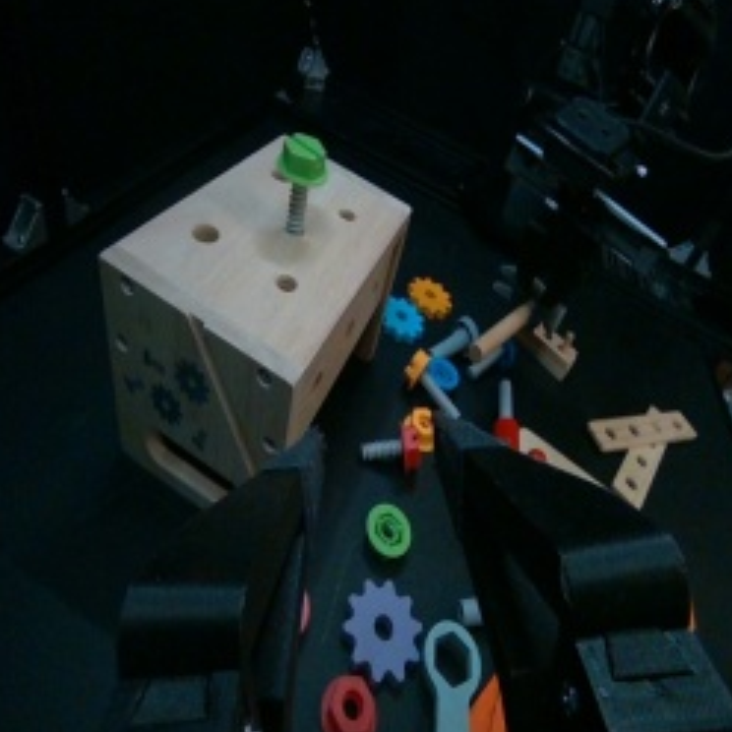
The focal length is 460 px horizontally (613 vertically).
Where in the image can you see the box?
(258,284)

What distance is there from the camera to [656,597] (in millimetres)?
71

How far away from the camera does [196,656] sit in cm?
6.9

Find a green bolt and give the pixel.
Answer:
[293,166]

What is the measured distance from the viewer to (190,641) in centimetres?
6.9

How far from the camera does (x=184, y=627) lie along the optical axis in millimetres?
69

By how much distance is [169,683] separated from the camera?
0.07 metres

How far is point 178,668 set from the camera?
6.9 centimetres

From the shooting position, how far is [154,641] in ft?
0.23
